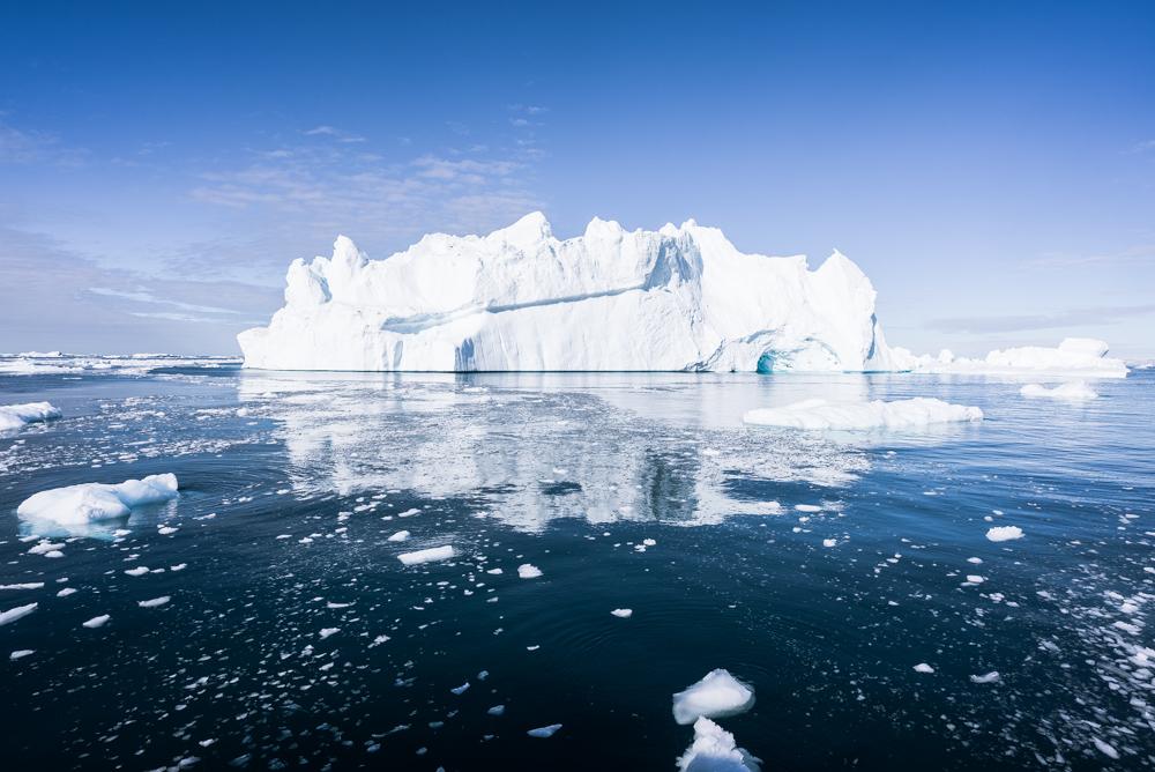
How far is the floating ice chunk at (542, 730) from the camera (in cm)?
336.9
